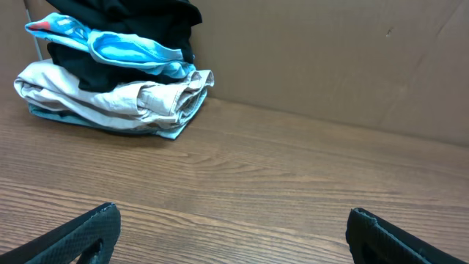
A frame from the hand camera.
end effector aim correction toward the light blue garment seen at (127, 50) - 16 cm left and 3 cm up
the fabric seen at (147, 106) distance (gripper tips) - 31 cm
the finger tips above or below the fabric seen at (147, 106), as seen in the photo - below
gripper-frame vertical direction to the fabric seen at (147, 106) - down
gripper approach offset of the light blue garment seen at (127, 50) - 29 cm
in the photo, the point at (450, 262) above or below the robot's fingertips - below
